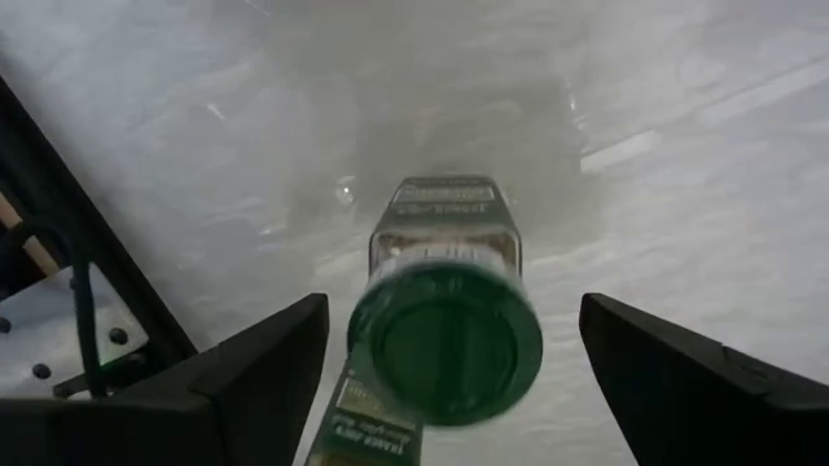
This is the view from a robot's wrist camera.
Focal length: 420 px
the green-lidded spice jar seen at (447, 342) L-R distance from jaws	4 mm to the left
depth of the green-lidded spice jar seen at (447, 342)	92 mm
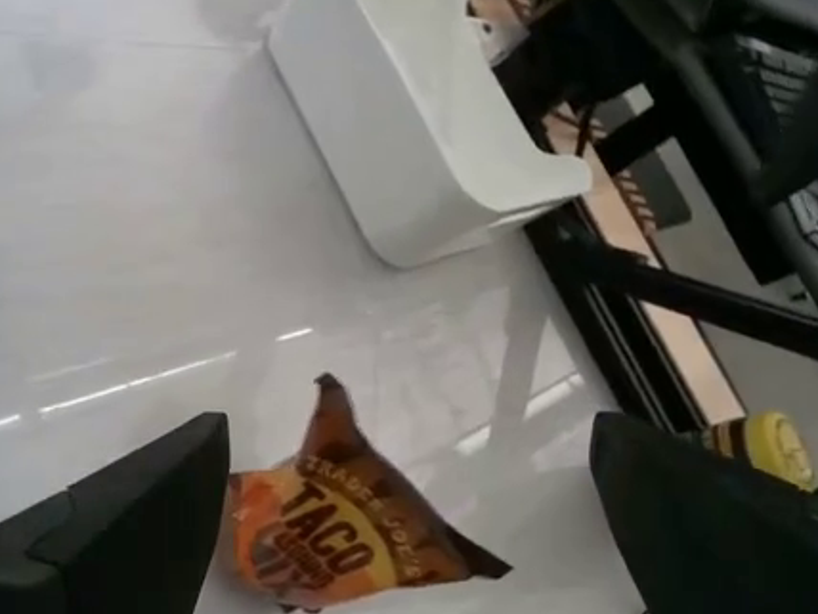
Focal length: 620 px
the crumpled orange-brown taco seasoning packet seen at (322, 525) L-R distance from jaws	21 mm to the left
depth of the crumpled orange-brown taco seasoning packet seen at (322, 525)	194 mm
